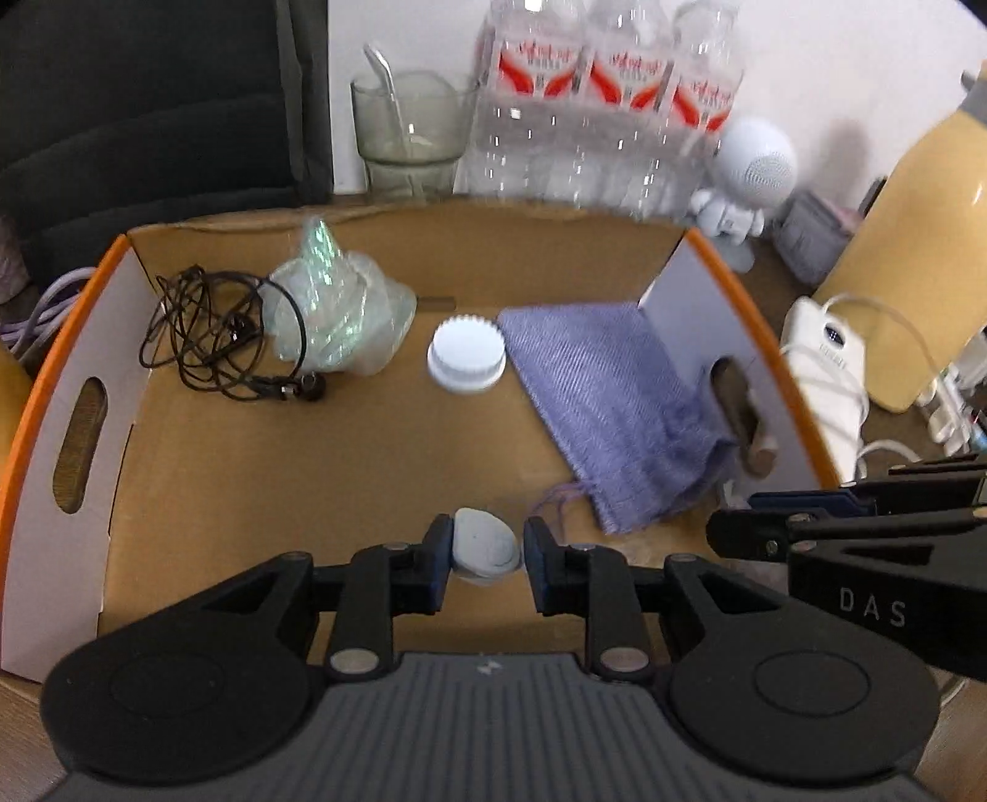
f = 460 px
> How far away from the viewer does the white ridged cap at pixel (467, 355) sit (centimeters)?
about 22.9 centimeters
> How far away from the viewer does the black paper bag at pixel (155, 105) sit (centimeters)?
about 16.0 centimeters
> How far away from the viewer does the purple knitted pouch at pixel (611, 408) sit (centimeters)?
about 22.2 centimeters
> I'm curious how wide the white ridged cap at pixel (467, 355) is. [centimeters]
about 4.0 centimeters
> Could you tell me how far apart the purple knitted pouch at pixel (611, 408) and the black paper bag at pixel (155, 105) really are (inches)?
about 12.0 inches
